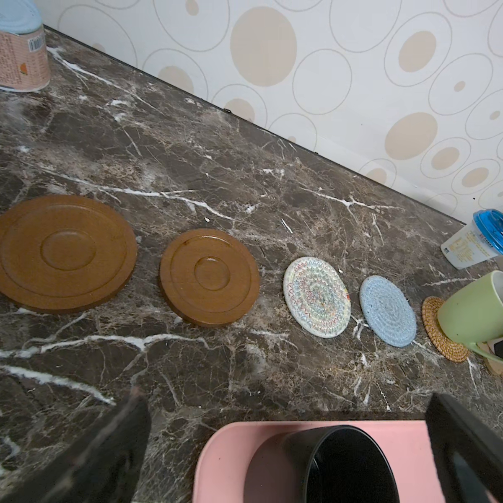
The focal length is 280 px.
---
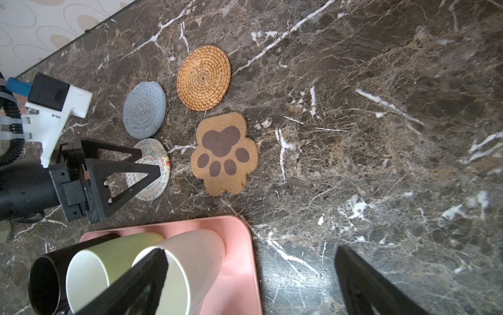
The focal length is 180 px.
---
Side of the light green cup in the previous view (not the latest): right.
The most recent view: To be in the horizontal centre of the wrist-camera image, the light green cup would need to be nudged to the right.
